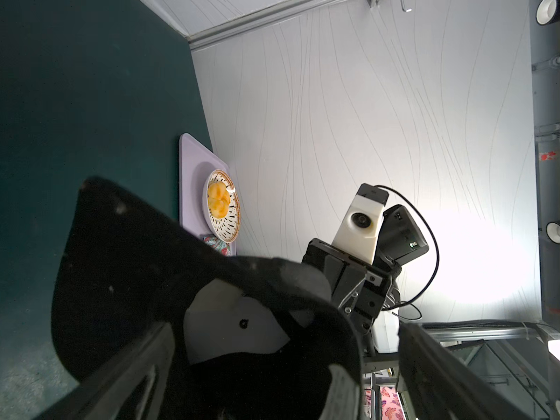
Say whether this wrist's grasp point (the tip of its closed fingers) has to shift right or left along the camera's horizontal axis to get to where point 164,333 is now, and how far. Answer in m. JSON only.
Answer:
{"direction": "left", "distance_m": 0.046}

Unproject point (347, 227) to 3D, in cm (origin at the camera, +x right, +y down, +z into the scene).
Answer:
(7.2, 1.7, 25.1)

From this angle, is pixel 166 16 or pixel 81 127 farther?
pixel 166 16

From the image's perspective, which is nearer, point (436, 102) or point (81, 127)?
point (81, 127)

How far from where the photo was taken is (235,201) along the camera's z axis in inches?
30.43

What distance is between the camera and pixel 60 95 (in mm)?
331

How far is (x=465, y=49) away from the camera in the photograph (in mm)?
631

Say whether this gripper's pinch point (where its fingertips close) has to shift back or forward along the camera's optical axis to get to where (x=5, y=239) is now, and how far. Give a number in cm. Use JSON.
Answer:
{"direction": "forward", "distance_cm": 16.3}

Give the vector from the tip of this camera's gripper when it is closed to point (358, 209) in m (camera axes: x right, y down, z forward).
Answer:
(0.081, -0.049, 0.149)

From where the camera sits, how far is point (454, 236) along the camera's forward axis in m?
0.727

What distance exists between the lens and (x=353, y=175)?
29.34 inches

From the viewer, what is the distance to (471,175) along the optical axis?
686 mm

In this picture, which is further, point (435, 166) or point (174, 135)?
point (435, 166)

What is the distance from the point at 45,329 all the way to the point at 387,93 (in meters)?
0.851

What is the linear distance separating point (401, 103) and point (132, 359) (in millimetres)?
808

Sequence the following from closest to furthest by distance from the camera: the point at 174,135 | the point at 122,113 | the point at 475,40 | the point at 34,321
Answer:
the point at 34,321, the point at 122,113, the point at 174,135, the point at 475,40

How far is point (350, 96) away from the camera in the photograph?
0.703 meters

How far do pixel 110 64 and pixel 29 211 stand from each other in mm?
281

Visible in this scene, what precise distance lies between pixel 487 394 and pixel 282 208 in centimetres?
75.1

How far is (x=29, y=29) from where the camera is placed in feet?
0.996

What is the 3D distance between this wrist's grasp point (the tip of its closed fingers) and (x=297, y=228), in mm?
719

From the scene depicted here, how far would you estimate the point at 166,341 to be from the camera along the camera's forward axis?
0.094m

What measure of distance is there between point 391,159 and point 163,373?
30.05 inches

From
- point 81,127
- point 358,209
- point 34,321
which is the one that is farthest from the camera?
point 81,127

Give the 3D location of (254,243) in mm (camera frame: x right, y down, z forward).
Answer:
(-89, 111, 853)

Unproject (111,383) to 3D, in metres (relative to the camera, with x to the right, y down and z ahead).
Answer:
(-0.046, 0.044, 0.067)

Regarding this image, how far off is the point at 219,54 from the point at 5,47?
0.562 metres
